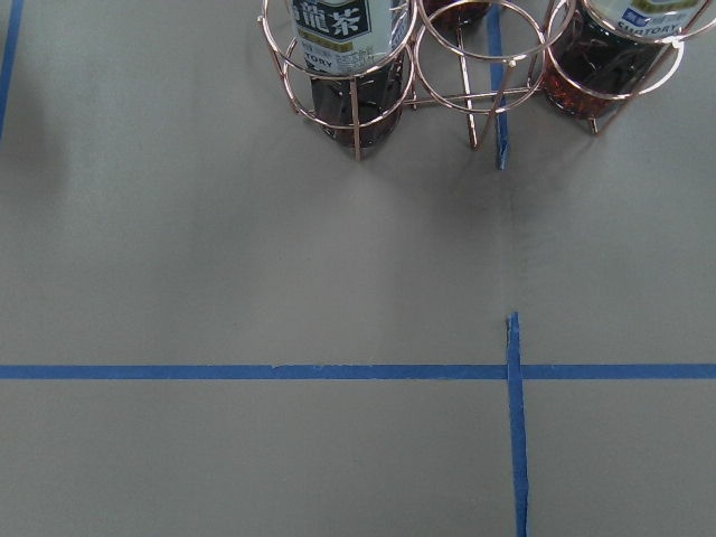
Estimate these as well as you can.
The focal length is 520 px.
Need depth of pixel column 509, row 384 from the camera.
Approximately 35.6 centimeters
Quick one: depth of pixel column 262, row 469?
Approximately 35.6 centimeters
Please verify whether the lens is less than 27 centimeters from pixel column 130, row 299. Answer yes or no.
No
